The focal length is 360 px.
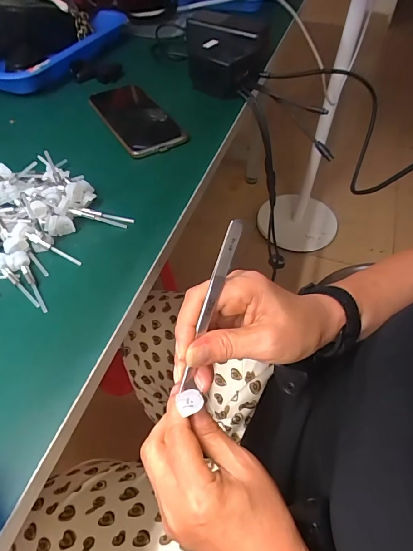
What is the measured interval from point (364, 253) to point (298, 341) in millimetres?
1140

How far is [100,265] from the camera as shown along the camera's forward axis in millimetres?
334

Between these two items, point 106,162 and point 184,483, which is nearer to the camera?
point 184,483

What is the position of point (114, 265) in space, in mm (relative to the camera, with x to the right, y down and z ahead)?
(-86, -10, 336)

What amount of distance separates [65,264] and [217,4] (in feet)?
1.913

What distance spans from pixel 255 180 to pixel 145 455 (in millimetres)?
1346

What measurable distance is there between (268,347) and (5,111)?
0.493m

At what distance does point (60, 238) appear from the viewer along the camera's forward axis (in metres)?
0.349

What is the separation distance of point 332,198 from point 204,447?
4.041 feet

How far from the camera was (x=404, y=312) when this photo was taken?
1.060 feet

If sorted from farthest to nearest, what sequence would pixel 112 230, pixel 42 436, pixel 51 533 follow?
pixel 51 533 > pixel 112 230 > pixel 42 436

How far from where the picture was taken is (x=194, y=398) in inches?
10.22

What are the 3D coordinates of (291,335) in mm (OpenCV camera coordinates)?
(60, 42, 252)

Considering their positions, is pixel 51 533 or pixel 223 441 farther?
pixel 51 533

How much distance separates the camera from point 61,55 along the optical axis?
519 millimetres

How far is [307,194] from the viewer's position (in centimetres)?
132.9

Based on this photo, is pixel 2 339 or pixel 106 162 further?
pixel 106 162

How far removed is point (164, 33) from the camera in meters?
0.600

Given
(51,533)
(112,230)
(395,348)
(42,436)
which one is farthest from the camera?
(51,533)

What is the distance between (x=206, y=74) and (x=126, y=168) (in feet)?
0.617

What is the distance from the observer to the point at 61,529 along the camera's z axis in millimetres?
408

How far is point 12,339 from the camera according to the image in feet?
0.955

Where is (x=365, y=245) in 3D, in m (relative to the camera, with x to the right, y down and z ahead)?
(0.568, -0.108, 1.287)
